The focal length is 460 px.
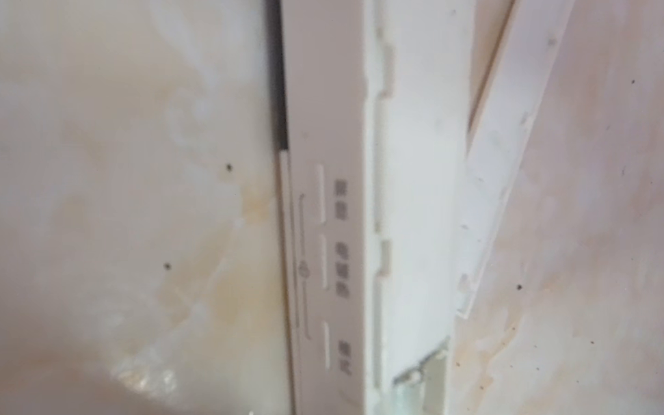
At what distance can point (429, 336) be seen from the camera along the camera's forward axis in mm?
94

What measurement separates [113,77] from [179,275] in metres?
0.030

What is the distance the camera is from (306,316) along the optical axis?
0.295 feet

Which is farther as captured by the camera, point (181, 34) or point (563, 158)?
point (563, 158)

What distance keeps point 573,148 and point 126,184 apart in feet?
0.590

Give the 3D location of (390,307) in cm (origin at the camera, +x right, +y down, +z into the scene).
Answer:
(1.0, 1.7, 8.3)

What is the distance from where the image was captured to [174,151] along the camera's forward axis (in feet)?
0.235

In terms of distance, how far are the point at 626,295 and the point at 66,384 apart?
0.322m

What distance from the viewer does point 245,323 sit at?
8.6cm

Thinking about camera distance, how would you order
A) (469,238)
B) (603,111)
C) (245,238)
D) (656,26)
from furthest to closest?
(656,26) → (603,111) → (469,238) → (245,238)

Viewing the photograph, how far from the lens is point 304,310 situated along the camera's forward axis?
0.295ft

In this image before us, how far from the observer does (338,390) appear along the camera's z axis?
0.087 m

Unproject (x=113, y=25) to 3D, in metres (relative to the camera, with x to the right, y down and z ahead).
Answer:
(-0.031, -0.023, 0.063)

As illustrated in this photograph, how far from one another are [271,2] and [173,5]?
0.75 inches

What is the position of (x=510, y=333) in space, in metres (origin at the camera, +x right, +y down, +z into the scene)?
(0.066, 0.046, 0.182)

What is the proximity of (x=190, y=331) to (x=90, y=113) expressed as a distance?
0.037 m

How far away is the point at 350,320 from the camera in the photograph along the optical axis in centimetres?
8.2

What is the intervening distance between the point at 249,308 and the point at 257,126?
0.105 ft

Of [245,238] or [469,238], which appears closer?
[245,238]

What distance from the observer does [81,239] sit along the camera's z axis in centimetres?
6.2

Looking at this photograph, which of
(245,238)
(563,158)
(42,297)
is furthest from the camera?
(563,158)

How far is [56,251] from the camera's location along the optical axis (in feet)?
0.195

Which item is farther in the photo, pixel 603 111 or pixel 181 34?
pixel 603 111
